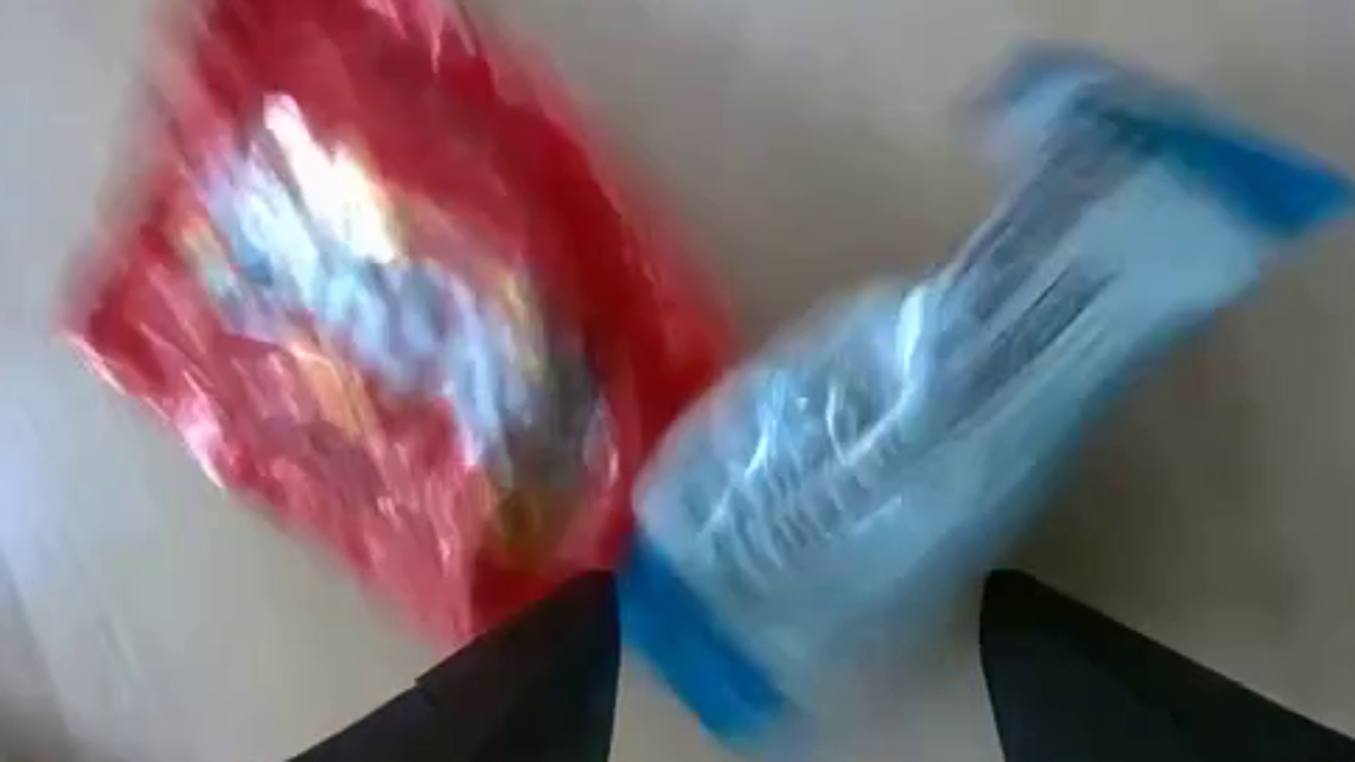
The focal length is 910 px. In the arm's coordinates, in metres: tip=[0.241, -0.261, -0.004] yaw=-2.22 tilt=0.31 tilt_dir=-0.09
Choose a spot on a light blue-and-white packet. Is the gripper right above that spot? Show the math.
Light blue-and-white packet: pixel (947, 427)
Spot straight below the gripper: (811, 620)
Gap right in the image ≈ 0.014 m
Gap up in the image ≈ 0.024 m
Image right, in the arm's axes = (cos(yaw), sin(yaw)) = (cos(-2.22), sin(-2.22)) = (-0.605, -0.797)
Image up, in the arm's axes = (-sin(yaw), cos(yaw)) = (0.797, -0.605)
Move = gap right · image right + gap up · image up = 0.014 · (-0.605, -0.797) + 0.024 · (0.797, -0.605) = (0.011, -0.026) m
New position = tip + move = (0.241, -0.261) + (0.011, -0.026) = (0.252, -0.287) m
Distance to move = √(0.011² + (-0.026)²) = 0.028 m
Lined up (within 0.02 m)? 0.028 ≥ 0.02, so no
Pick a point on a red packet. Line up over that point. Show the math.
Red packet: pixel (362, 371)
Spot straight below the gripper: (811, 620)
Gap right in the image ≈ -0.055 m
Gap up in the image ≈ 0.030 m
Image right, in the arm's axes = (cos(yaw), sin(yaw)) = (cos(-2.22), sin(-2.22)) = (-0.605, -0.797)
Image up, in the arm's axes = (-sin(yaw), cos(yaw)) = (0.797, -0.605)
Move = gap right · image right + gap up · image up = -0.055 · (-0.605, -0.797) + 0.030 · (0.797, -0.605) = (0.057, 0.026) m
New position = tip + move = (0.241, -0.261) + (0.057, 0.026) = (0.298, -0.235) m
Distance to move = √(0.057² + 0.026²) = 0.063 m
Already lined up (within 0.02 m)? 0.063 ≥ 0.02, so no
